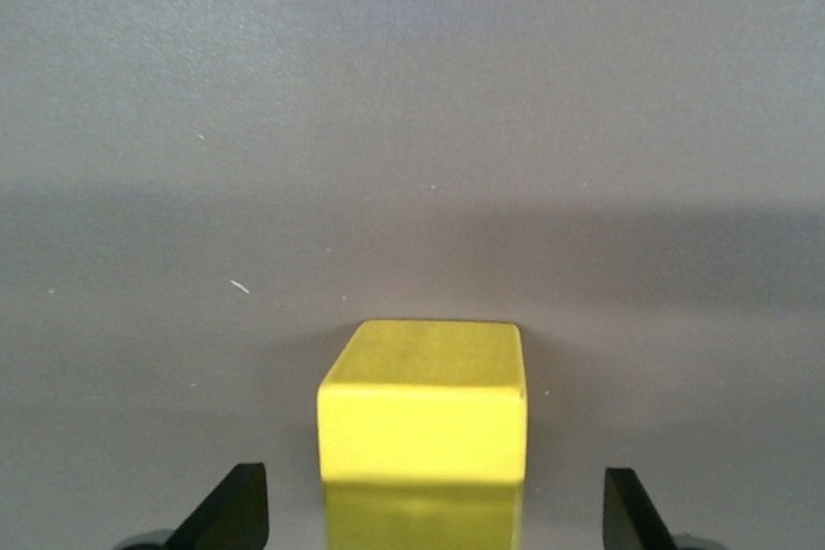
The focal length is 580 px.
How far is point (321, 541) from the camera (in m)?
0.199
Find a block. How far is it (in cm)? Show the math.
Location: (423, 421)
Opposite edges: (318, 443), (527, 443)
Size in the image = 527 - 318 = 209 px
Physical size ~ 4.8 cm
Depth = focal length * physical size / size in the image = 580 * 4.8 / 209 = 13.3 cm
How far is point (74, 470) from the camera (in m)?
0.195
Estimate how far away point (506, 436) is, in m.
0.128
